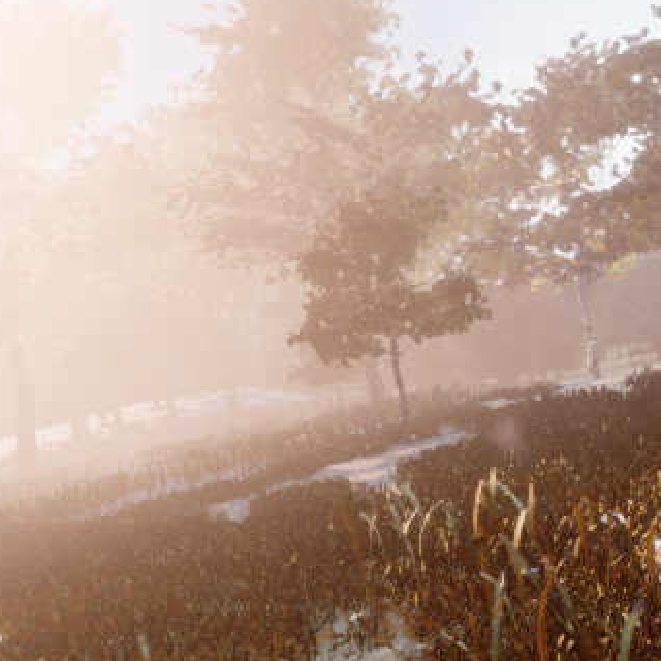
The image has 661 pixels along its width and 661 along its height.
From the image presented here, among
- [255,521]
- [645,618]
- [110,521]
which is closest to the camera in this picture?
[645,618]

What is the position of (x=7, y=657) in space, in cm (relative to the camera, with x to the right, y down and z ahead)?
(-403, 410, 847)

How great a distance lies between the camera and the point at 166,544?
14.2 metres

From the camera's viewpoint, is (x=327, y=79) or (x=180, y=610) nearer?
(x=180, y=610)

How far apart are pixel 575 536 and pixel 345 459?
47.1 feet

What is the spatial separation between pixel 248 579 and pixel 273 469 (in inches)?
491

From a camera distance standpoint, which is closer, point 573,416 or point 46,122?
point 573,416

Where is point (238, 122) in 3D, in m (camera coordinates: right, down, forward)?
(-5.48, -12.50, 40.32)

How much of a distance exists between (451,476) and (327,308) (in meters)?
12.1

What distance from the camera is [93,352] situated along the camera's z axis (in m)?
72.0

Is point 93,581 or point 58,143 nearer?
point 93,581

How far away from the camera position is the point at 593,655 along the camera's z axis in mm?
5076

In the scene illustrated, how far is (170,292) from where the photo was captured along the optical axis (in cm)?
6252

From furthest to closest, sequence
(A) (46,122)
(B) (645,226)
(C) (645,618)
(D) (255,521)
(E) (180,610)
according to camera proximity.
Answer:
(A) (46,122) → (B) (645,226) → (D) (255,521) → (E) (180,610) → (C) (645,618)

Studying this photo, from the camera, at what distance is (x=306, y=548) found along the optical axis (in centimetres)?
1041

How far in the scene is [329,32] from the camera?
36.9 metres

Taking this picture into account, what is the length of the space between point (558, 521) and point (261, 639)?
4.11 meters

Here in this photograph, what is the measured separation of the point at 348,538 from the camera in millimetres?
10228

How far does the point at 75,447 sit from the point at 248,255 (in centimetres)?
3556

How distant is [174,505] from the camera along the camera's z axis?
19.6m

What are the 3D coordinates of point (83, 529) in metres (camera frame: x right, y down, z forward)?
(-6.90, 5.62, 18.94)

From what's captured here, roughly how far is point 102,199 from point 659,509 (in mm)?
49740

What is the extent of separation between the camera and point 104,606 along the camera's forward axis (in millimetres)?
9949
